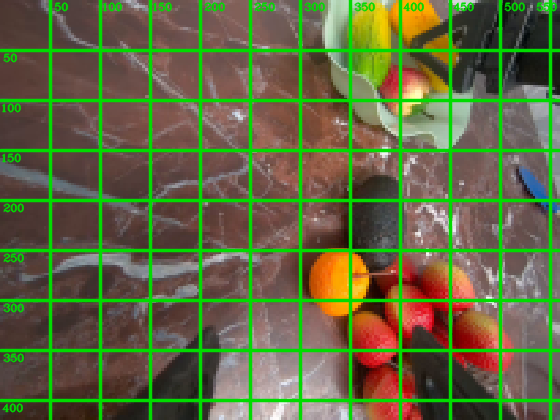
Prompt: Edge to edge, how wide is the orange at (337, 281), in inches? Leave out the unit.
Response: 1.8

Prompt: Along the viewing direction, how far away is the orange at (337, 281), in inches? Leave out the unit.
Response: 7.1

